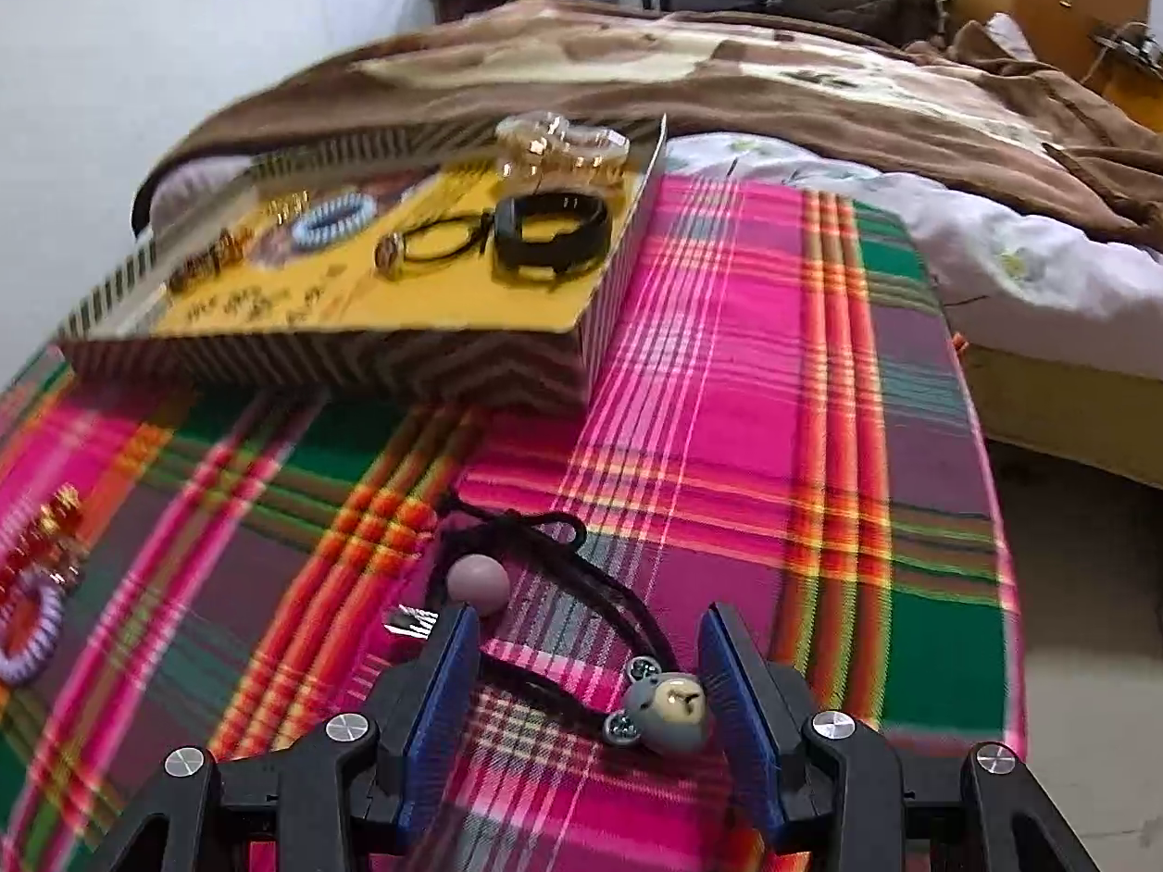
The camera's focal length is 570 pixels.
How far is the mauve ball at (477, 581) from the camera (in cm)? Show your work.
Real size ≈ 1.6 cm
Edges: (450, 567), (508, 598)
Apparent size = √((508 − 450)² + (598 − 567)²) = 66 px
Distance = focal length × real size ÷ apparent size = 570 × 1.6 ÷ 66 = 13.8 cm
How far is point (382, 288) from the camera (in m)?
0.24
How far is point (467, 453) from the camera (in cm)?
17.6
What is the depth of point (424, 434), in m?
0.18
